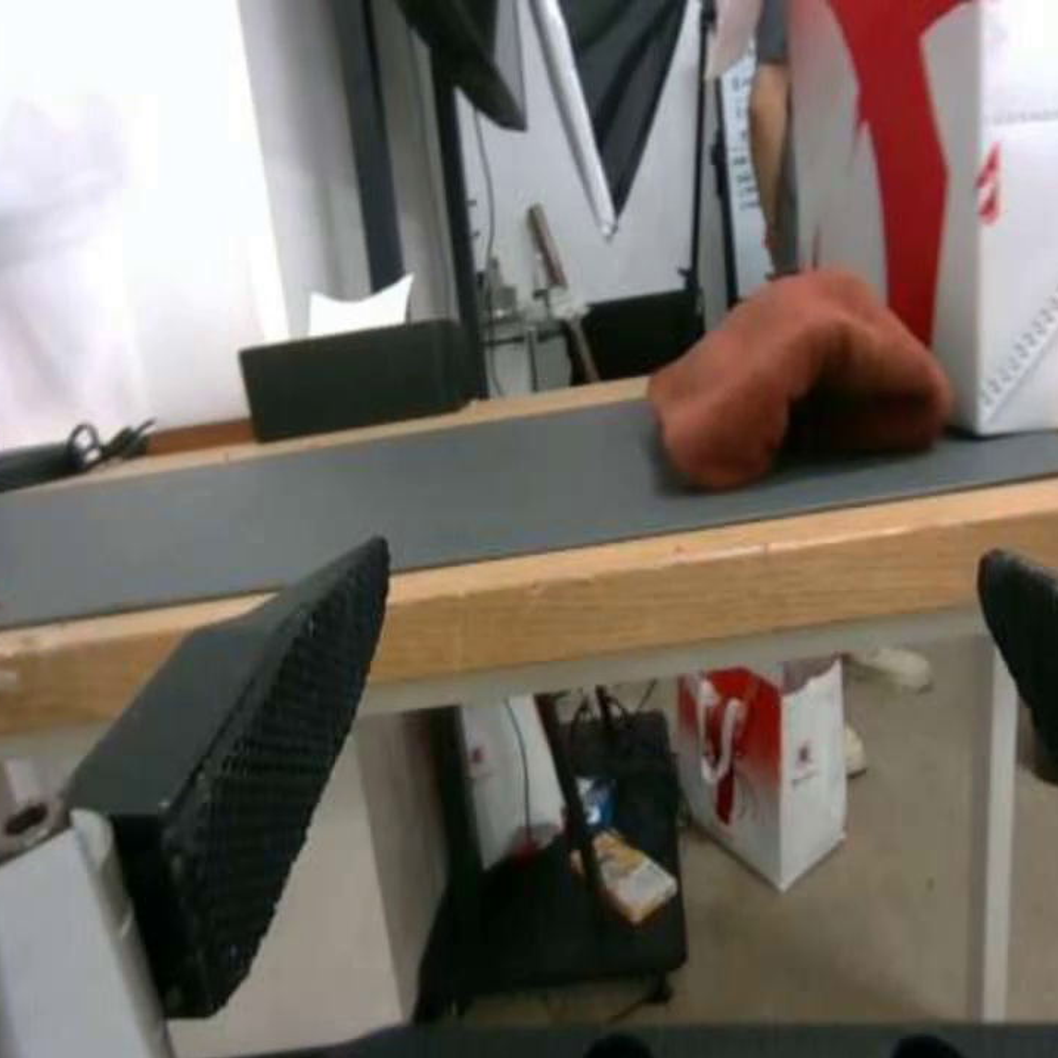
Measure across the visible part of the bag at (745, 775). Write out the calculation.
True span: about 32.9 cm
Edges: (681, 777), (845, 772)
Span in pixels = sqrt((845 - 681)^2 + (777 - 772)^2) = 164 px
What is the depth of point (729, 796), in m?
1.383
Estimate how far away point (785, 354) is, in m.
0.312
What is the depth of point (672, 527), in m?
0.267
